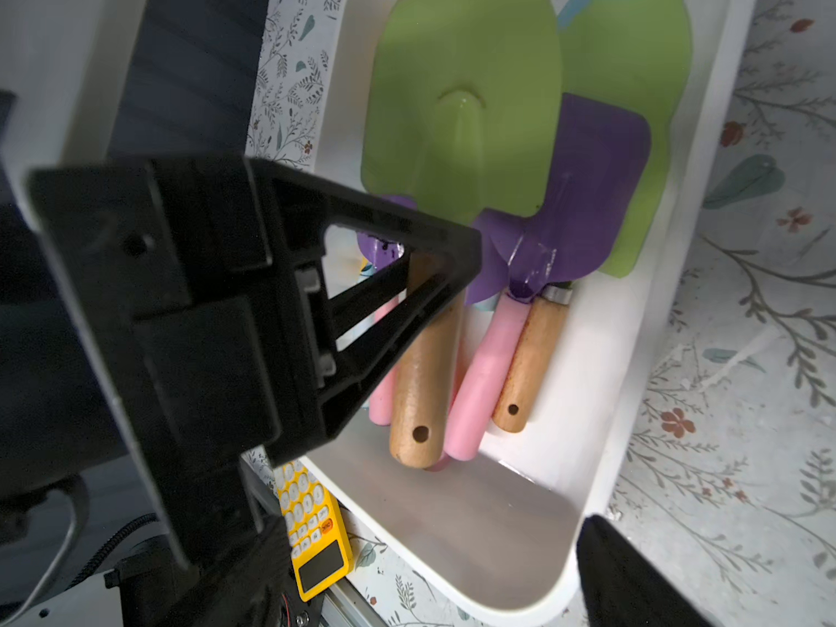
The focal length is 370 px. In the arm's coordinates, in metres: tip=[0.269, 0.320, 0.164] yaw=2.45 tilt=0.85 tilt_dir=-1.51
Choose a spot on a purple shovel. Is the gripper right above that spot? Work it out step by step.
Purple shovel: pixel (553, 246)
Going straight down, the gripper lands at: (598, 448)
Error right in the picture ≈ -0.006 m
Error up in the picture ≈ 0.099 m
Picture right, in the arm's axes = (cos(yaw), sin(yaw)) = (cos(2.45), sin(2.45)) = (-0.770, 0.638)
Picture up, in the arm's axes = (-sin(yaw), cos(yaw)) = (-0.638, -0.770)
Move = error right · picture right + error up · picture up = -0.006 · (-0.770, 0.638) + 0.099 · (-0.638, -0.770) = (-0.059, -0.080) m
Goal = tip + move = (0.269, 0.320) + (-0.059, -0.080) = (0.210, 0.240) m
Distance to move = √((-0.059)² + (-0.080)²) = 0.099 m
Lined up (within 0.02 m)? 0.099 ≥ 0.02, so no
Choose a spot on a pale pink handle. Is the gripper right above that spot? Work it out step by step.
Pale pink handle: pixel (483, 380)
Going straight down, the gripper lands at: (598, 448)
Error right in the picture ≈ -0.051 m
Error up in the picture ≈ 0.035 m
Picture right, in the arm's axes = (cos(yaw), sin(yaw)) = (cos(2.45), sin(2.45)) = (-0.770, 0.638)
Picture up, in the arm's axes = (-sin(yaw), cos(yaw)) = (-0.638, -0.770)
Move = error right · picture right + error up · picture up = -0.051 · (-0.770, 0.638) + 0.035 · (-0.638, -0.770) = (0.017, -0.059) m
Goal = tip + move = (0.269, 0.320) + (0.017, -0.059) = (0.286, 0.261) m
Distance to move = √(0.017² + (-0.059)²) = 0.061 m
Lined up (within 0.02 m)? 0.061 ≥ 0.02, so no
